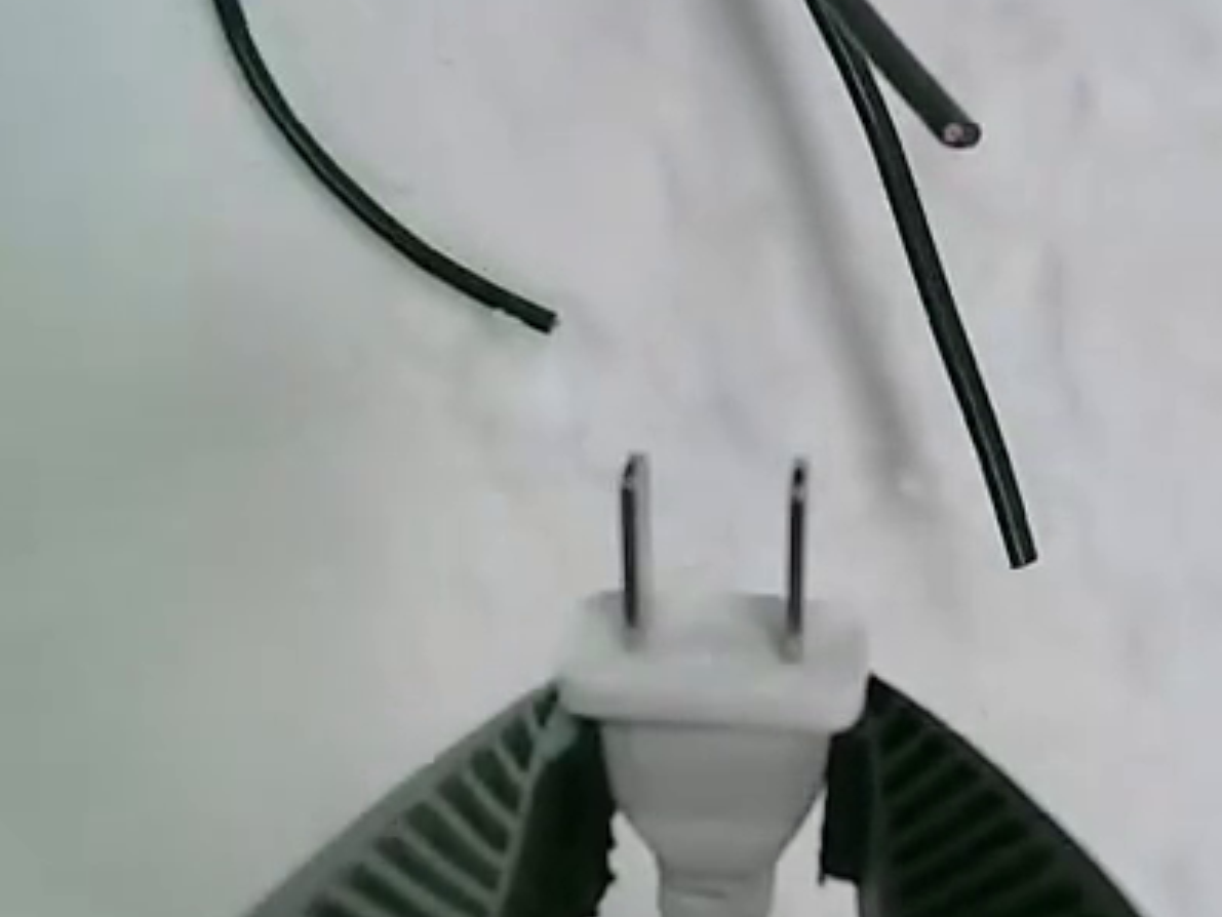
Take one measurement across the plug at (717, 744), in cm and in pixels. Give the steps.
Physical size ~ 2.4 cm
Edges: (562, 694), (822, 779)
Apparent size = sqrt((822 - 562)**2 + (779 - 694)**2) = 274 px
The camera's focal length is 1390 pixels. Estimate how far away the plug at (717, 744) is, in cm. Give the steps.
Distance = focal length * physical size / apparent size = 1390 * 2.4 / 274 = 12.2 cm
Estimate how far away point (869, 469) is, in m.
0.242
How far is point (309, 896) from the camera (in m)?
0.097
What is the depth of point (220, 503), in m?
0.258
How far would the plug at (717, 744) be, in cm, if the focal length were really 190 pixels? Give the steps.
Distance = focal length * physical size / apparent size = 190 * 2.4 / 274 = 1.7 cm
